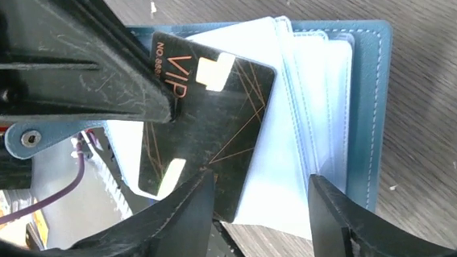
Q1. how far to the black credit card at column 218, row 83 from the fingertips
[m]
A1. ~0.044 m.

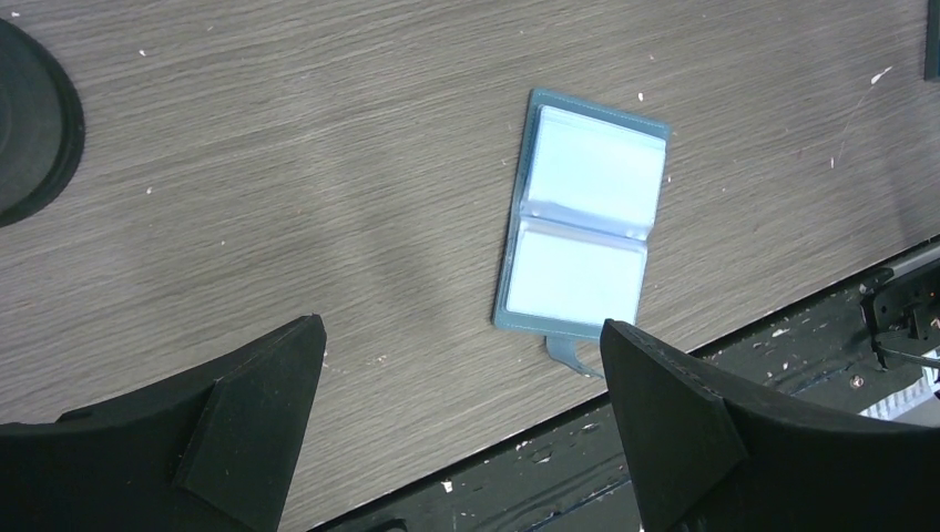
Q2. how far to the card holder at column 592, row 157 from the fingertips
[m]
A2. ~0.203 m.

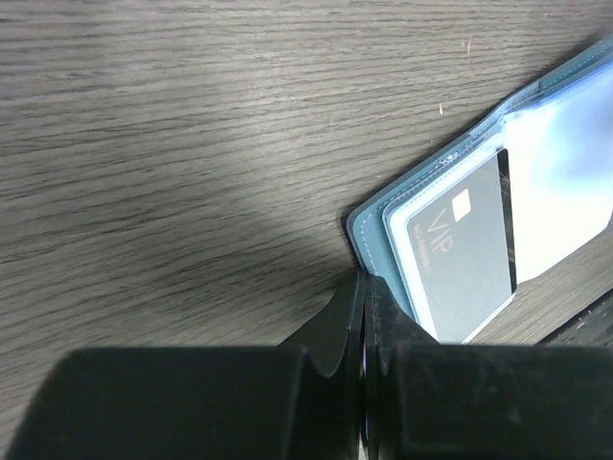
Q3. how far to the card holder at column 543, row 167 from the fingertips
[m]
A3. ~0.094 m.

